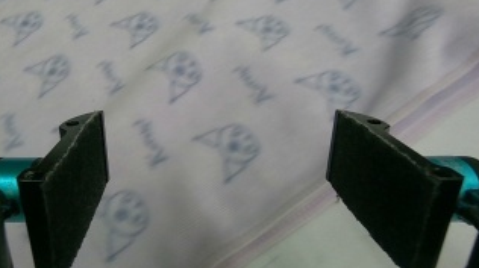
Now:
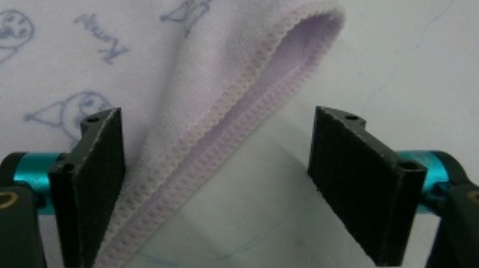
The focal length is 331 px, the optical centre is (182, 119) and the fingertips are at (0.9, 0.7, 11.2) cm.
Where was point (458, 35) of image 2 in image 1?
out of view
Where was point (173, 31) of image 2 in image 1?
[390, 41]
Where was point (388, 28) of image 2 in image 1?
out of view
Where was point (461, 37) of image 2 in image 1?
out of view
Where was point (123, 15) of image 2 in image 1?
[351, 28]
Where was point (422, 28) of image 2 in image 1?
out of view
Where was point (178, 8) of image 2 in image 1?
[391, 28]
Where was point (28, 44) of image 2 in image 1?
[285, 38]
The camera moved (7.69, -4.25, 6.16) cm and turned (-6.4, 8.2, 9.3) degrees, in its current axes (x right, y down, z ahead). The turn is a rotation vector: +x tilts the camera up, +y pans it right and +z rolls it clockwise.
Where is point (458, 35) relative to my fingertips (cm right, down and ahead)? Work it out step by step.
Same point in image 1: out of view, so can't triangulate
Depth ~ 12.2 cm
Right of the camera = (x - centre x) * depth / focal length = (458 - 182) * 12.2 / 331 = 10.2 cm
Down from the camera = (y - centre y) * depth / focal length = (35 - 119) * 12.2 / 331 = -3.1 cm
From the fingertips = (right, down, depth) - fingertips = (10.2, -3.1, 12.2) - (0.9, 0.7, 11.2) = (9.3, -3.8, 1.0) cm
Between the fingers? no
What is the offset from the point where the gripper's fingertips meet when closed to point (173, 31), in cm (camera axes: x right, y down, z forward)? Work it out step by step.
Same point in image 1: (390, 41)
Lens distortion: small
Without the rotation = (390, 41) rotated by (6.4, -8.2, -9.3) degrees = (318, -20)
Shift in x = 318 - 173 = 145 px
Pixels from centre = 318 - 182 = 136 px
Depth = (focal length * move right - pixels from centre * move ahead) / shift = (331 * 7.69 - 136 * 6.16) / 145 = (2545.39 - 837.76) / 145 = 1707.63 / 145 = 11.8 cm
Right of the camera = (x - centre x) * depth / focal length = (173 - 182) * 11.8 / 331 = -0.3 cm
Down from the camera = (y - centre y) * depth / focal length = (31 - 119) * 11.8 / 331 = -3.1 cm
From the fingertips = (right, down, depth) - fingertips = (-0.3, -3.1, 11.8) - (0.9, 0.7, 11.2) = (-1.2, -3.8, 0.6) cm
Between the fingers? no
